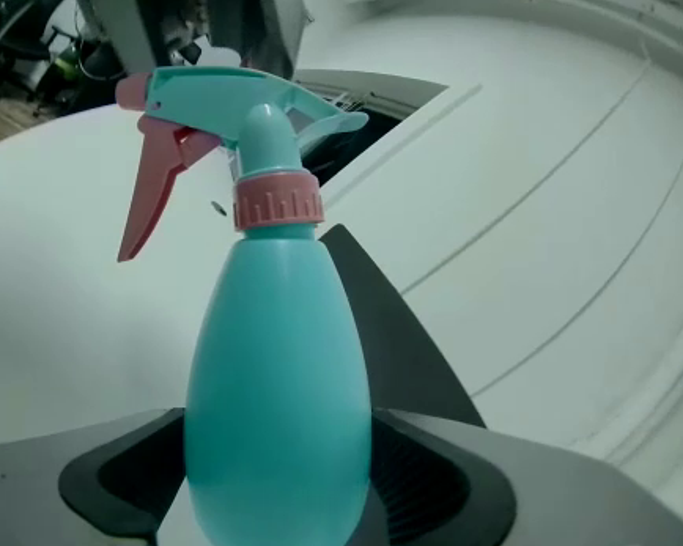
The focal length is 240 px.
Operator: Verify: the pink collar near (279, 203) has smaller depth from the camera than the surface at (66, 276). Reply YES or NO.
Robot: YES
Operator: What's farther from the viewpoint: the surface at (367, 230) or the surface at (444, 304)?
Robot: The surface at (367, 230)
Operator: If I drew a straight line from the spray bottle near (279, 419) to the surface at (66, 276), how long would it be, in millimeters?
Robot: ~309 millimetres
Operator: Give the depth of the spray bottle near (279, 419) relative to the camera. Measure in millimeters.
Robot: ~65 millimetres
Operator: Relative to the surface at (101, 413), how far back does the surface at (394, 384) sit, in millimeters?
Robot: ~186 millimetres
Operator: Checking: how far is the surface at (293, 501) from my camera right now, in millimeters?
Robot: ~59 millimetres
Operator: How much distance separates the camera from the surface at (337, 397), in millimeters?
Robot: ~77 millimetres
